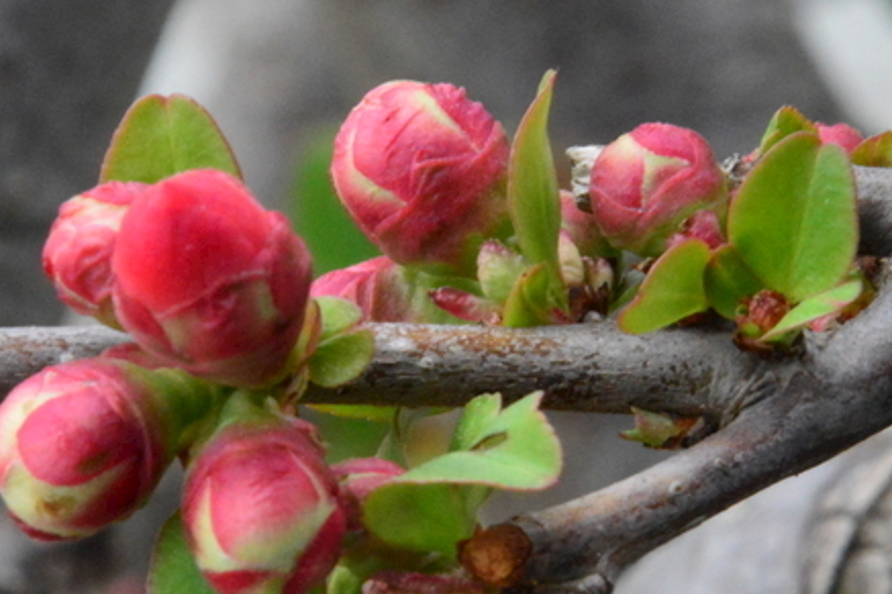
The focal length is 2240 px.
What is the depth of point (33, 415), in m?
0.10
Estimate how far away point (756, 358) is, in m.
0.12
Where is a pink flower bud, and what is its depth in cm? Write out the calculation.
Location: (211, 280)
Edges: (147, 188), (280, 378)
Apparent size = √((280 - 147)² + (378 - 188)²) = 232 px
Actual size ≈ 1.1 cm
Depth = focal length × actual size / apparent size = 2240 × 1.1 / 232 = 10.6 cm
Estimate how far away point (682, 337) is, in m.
0.12
